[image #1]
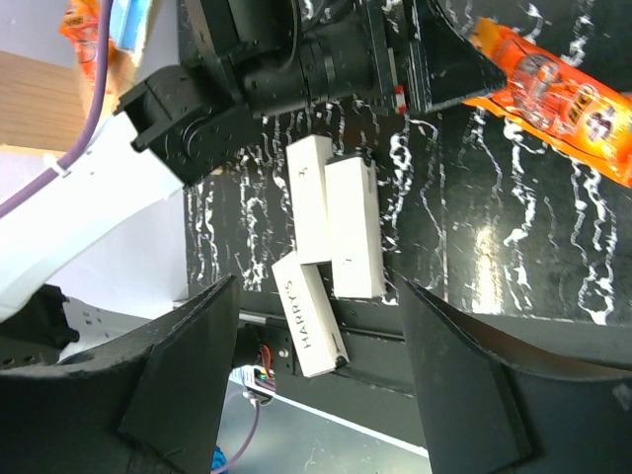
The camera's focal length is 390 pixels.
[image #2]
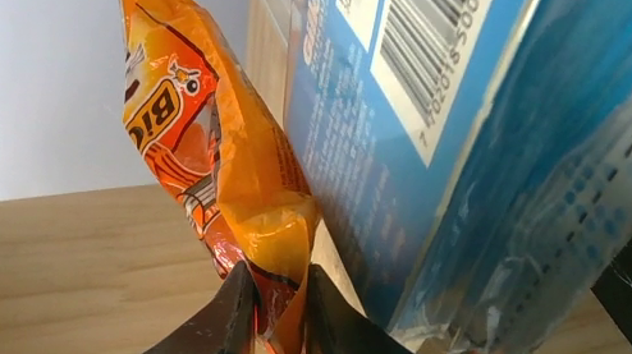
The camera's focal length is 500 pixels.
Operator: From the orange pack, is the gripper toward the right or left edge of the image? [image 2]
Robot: right
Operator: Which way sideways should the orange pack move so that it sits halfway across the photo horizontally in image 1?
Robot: left
